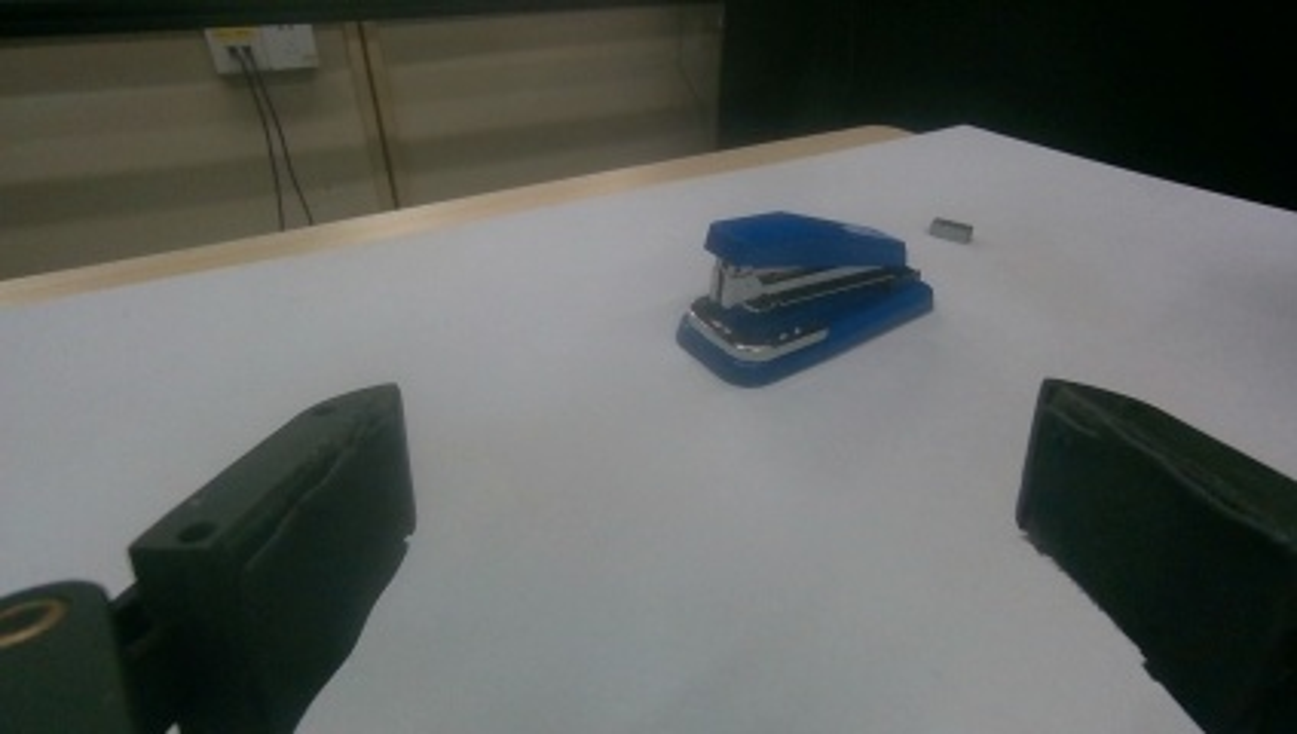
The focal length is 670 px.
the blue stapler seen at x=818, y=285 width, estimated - 7.1 centimetres
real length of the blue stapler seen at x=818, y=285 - 11.2 centimetres
